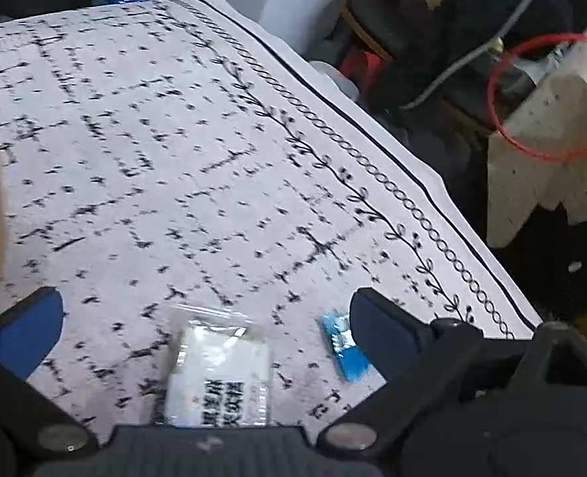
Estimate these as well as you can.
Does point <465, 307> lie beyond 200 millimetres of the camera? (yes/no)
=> yes
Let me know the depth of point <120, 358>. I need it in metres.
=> 0.243 metres
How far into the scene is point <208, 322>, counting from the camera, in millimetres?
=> 267 millimetres
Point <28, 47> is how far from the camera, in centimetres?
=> 34.3 centimetres
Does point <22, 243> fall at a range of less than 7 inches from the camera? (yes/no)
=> no
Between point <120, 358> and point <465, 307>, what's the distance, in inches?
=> 10.0 inches
